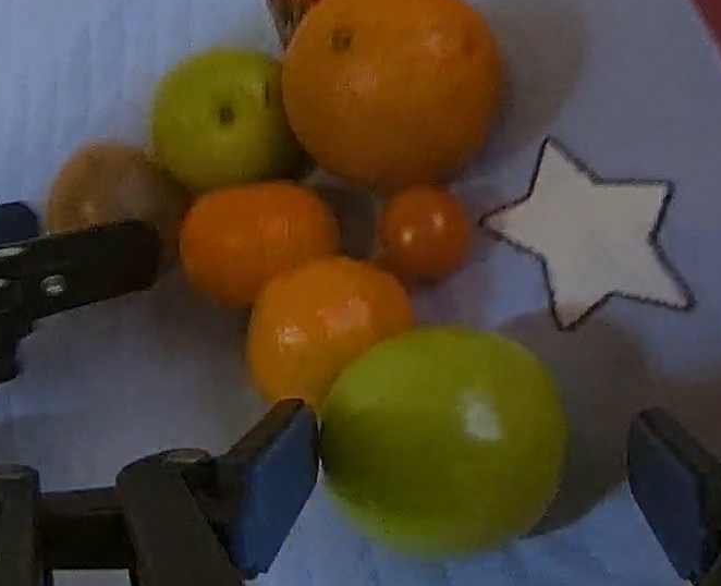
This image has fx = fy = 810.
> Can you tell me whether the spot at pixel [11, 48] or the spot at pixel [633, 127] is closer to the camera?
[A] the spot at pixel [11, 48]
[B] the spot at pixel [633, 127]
B
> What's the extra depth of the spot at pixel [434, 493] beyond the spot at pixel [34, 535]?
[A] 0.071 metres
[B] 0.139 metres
A
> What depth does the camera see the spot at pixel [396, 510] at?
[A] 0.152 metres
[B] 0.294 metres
A
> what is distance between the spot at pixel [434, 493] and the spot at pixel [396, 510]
0.009 metres
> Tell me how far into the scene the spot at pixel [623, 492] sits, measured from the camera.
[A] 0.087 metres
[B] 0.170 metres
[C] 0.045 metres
B
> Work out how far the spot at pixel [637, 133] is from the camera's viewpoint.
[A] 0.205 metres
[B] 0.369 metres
A
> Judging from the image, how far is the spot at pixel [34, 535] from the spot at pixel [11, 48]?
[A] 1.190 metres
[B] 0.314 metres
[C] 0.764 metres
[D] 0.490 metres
B
